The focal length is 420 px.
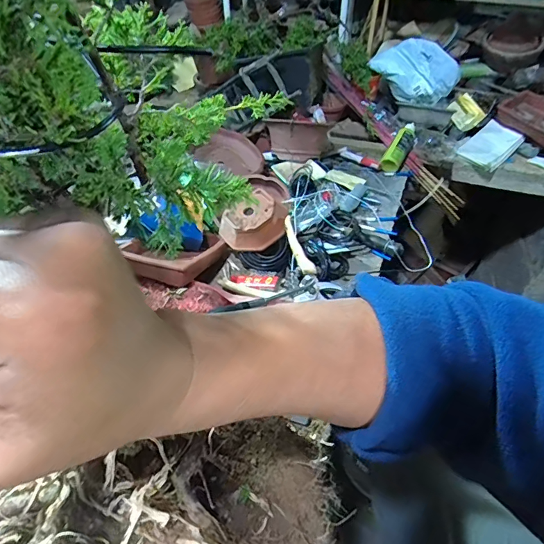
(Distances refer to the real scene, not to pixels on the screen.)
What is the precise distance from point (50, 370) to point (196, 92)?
1142mm

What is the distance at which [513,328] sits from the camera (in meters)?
0.244

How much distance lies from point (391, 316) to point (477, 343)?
0.174 ft

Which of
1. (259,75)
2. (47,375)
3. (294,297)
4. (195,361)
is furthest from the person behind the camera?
(259,75)

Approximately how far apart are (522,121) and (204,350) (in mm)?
958

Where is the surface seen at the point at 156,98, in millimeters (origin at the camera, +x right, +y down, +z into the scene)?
(-299, -450, 1084)

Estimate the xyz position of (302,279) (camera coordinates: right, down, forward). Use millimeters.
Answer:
(42, 10, 579)

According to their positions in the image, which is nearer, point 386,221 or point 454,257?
point 386,221

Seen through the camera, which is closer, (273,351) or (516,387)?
(273,351)

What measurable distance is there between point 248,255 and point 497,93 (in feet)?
2.505

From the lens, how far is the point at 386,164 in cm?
82.3

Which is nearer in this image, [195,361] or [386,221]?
[195,361]

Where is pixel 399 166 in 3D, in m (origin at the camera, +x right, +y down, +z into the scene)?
(0.250, -0.207, 0.824)

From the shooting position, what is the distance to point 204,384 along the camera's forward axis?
179 mm

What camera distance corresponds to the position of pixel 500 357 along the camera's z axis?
0.776 ft

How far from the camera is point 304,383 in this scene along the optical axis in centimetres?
20.7

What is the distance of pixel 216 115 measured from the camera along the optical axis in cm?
31.2

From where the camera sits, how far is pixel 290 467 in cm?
29.9

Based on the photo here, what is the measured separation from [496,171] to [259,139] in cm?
49.3

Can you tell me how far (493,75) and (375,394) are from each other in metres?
1.040

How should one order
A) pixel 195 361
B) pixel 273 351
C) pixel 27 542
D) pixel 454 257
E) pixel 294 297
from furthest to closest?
pixel 454 257 → pixel 294 297 → pixel 27 542 → pixel 273 351 → pixel 195 361

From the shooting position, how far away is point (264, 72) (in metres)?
0.811

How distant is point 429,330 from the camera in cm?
23.9
